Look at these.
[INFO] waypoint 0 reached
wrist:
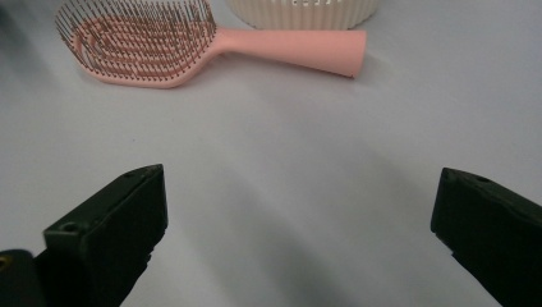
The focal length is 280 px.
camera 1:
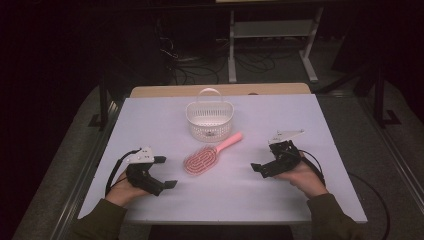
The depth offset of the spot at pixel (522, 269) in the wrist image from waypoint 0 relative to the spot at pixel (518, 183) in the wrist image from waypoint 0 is -8.8 cm.
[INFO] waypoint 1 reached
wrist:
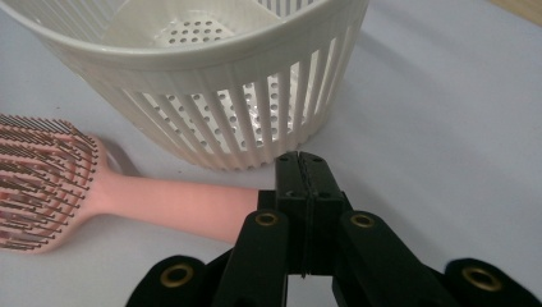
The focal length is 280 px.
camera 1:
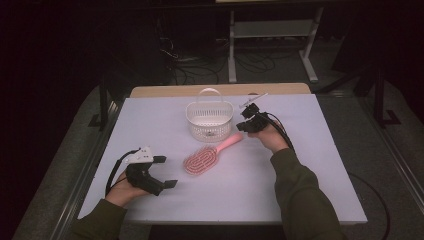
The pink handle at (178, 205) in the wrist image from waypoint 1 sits 13.2 cm from the camera.
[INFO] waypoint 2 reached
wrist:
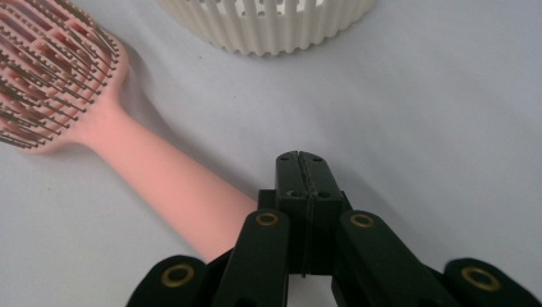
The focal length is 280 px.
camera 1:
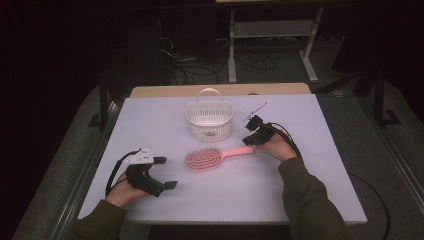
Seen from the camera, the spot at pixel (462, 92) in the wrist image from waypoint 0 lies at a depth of 18.4 cm.
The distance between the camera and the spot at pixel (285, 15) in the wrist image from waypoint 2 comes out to 11.0 cm.
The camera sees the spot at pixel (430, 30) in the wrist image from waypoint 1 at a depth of 19.8 cm.
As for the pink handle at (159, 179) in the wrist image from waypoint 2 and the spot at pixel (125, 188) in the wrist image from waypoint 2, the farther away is the spot at pixel (125, 188) in the wrist image from waypoint 2.
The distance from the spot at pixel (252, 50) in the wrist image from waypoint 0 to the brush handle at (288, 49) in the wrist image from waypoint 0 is 2.5 cm.
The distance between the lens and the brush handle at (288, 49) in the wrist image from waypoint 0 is 18.8 cm.
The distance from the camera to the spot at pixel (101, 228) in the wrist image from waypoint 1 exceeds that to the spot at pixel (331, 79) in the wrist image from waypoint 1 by 3.8 cm.
